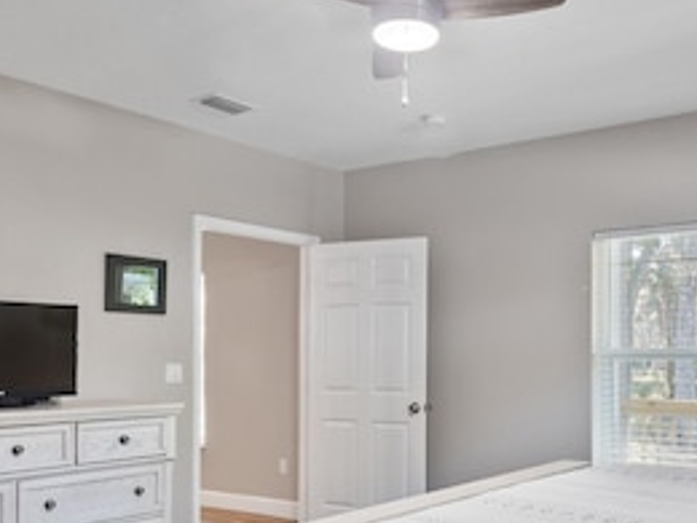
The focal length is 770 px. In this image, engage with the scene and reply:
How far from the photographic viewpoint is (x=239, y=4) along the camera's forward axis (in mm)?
3226

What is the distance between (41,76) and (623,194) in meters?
3.05

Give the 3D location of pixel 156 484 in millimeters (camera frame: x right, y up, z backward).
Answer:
(-945, -1146, -4042)

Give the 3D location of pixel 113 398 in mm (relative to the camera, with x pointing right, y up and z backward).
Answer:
(-1242, -773, -4460)

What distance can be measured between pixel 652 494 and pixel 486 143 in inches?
118

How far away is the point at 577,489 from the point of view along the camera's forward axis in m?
2.44

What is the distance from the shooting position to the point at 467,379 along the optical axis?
491 centimetres

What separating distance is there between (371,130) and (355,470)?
7.16 feet

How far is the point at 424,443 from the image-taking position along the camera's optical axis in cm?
486

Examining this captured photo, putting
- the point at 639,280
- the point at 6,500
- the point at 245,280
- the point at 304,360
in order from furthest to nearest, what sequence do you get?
1. the point at 245,280
2. the point at 304,360
3. the point at 639,280
4. the point at 6,500

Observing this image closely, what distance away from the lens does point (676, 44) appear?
3.27 metres

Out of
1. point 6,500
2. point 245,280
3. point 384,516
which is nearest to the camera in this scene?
point 384,516

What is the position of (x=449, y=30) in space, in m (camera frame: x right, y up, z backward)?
(0.44, 0.93, -3.32)

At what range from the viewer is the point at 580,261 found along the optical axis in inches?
176

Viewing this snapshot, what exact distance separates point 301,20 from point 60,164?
1.74m

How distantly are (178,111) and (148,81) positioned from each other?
465 millimetres

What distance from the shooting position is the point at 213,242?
6696 millimetres

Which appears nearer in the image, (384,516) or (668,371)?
(384,516)

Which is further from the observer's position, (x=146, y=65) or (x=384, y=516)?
(x=146, y=65)

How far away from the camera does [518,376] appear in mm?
4665

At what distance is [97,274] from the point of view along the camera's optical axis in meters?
4.48

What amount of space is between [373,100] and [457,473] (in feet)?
7.74
